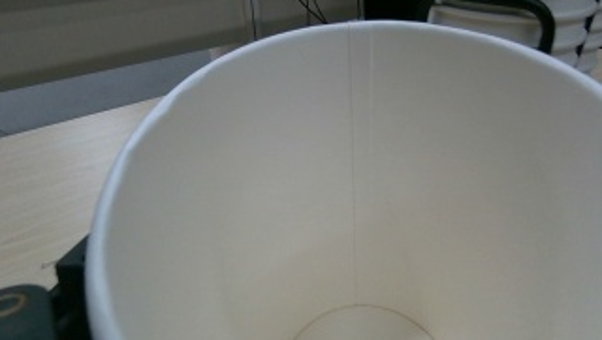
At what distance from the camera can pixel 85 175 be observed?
1.045 feet

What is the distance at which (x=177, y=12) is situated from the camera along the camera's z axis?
152.7 cm

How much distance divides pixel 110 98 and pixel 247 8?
664mm

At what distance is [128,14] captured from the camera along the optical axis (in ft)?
4.773

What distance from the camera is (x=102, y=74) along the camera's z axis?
1.639m

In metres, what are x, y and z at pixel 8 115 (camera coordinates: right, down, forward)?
(-1.091, -0.204, 1.567)

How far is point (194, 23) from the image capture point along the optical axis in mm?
1575

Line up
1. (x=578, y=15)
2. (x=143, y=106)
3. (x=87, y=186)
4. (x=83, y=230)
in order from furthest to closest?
(x=143, y=106)
(x=87, y=186)
(x=83, y=230)
(x=578, y=15)

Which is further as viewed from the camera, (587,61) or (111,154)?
(111,154)

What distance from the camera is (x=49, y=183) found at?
12.33 inches

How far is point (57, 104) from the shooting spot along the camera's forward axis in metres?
1.610

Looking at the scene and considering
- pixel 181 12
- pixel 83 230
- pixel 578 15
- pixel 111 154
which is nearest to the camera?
pixel 578 15

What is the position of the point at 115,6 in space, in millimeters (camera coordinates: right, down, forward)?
(-636, -563, 1427)

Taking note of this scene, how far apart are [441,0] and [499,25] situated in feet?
0.112

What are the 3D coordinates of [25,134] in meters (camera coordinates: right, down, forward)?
(-0.254, -0.033, 0.386)

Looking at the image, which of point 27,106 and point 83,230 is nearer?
point 83,230

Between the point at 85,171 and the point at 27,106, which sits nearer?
the point at 85,171

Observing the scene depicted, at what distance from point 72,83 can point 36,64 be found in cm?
20.8

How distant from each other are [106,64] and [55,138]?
1.268m

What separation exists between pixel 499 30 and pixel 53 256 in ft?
0.906

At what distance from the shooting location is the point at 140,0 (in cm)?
145.2

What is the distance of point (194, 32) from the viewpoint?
1591 mm

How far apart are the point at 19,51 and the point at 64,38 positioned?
140 millimetres
